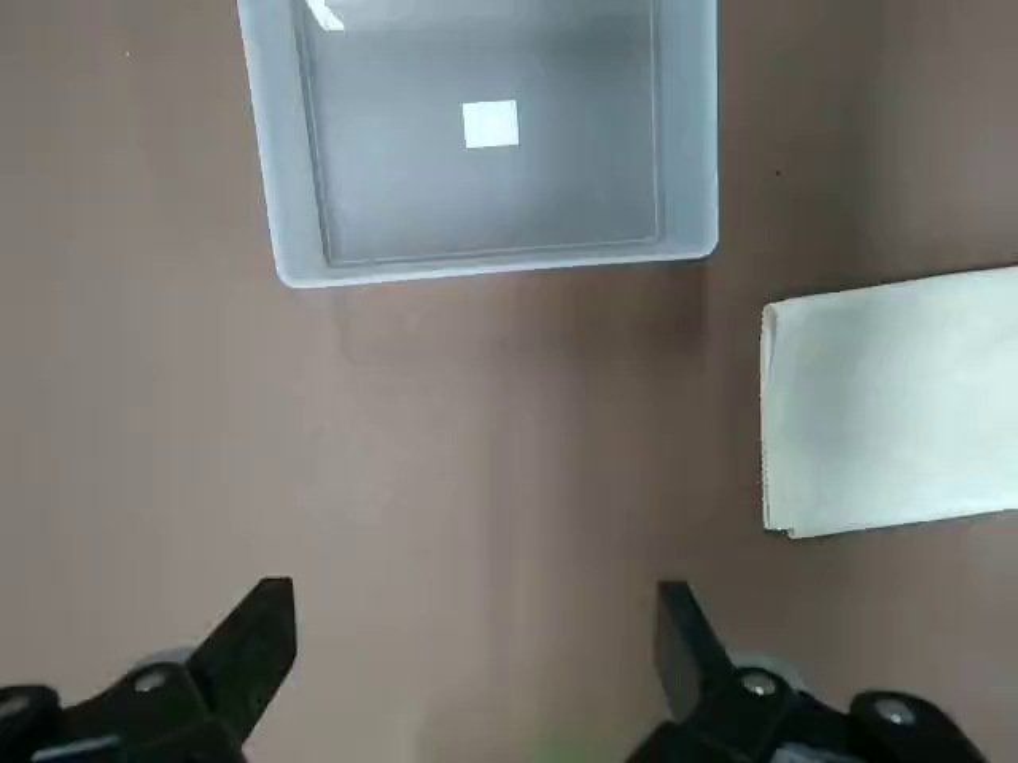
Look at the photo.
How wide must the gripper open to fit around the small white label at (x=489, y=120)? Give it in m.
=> approx. 0.045 m
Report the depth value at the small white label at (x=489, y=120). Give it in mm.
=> approx. 525 mm
